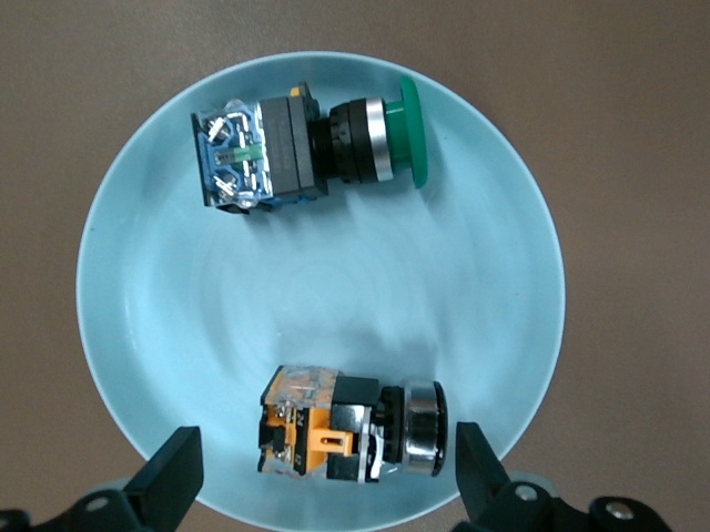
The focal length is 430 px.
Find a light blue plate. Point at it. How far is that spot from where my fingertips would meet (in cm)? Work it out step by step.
Where the fingertips would meet: pixel (331, 433), depth ≈ 16.4 cm
Light blue plate: pixel (391, 282), depth ≈ 17.6 cm
Forward = object depth - fingertip depth = 17.6 - 16.4 = 1.2 cm
Right of the fingertips ≈ 2.4 cm
Down from the fingertips ≈ -5.8 cm
Straight-line distance = √(forward² + right² + down²) = √(1.2² + 2.4² + (-5.8)²) = 6.4 cm
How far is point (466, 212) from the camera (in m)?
0.170
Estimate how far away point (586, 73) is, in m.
0.166
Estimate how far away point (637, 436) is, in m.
0.179
